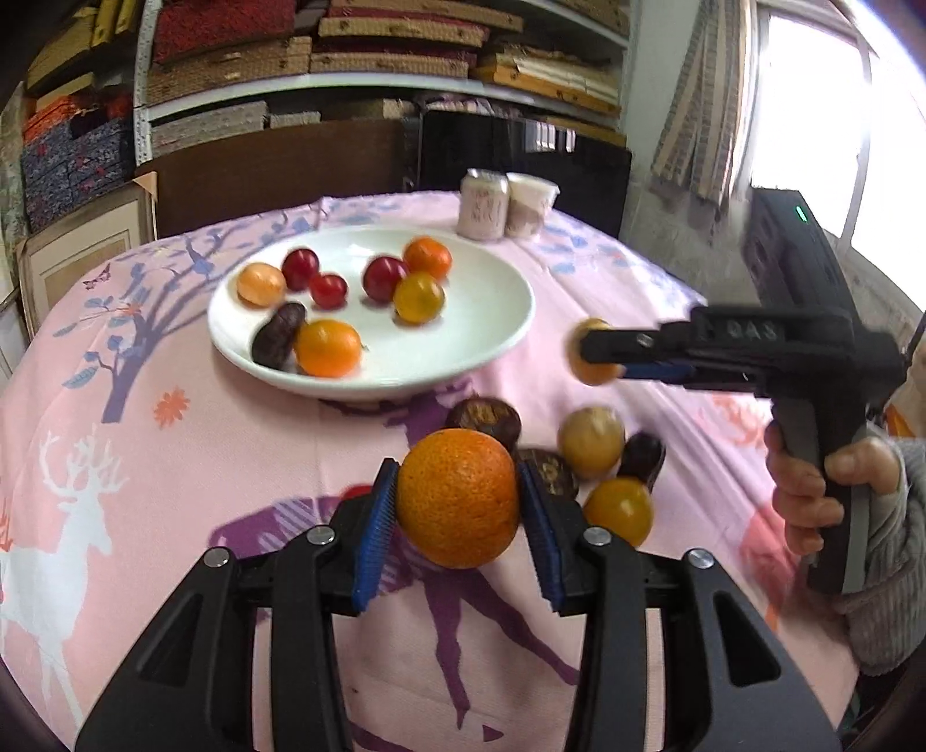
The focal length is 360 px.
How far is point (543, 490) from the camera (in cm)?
9.8
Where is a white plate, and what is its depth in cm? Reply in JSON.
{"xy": [487, 314], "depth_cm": 28.5}
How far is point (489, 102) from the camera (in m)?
1.058
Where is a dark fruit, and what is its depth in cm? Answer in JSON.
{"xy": [300, 265], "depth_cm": 27.5}
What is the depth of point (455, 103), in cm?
99.3
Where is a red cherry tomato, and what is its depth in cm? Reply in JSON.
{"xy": [384, 272], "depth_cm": 26.4}
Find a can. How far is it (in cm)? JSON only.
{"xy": [484, 189], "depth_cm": 39.9}
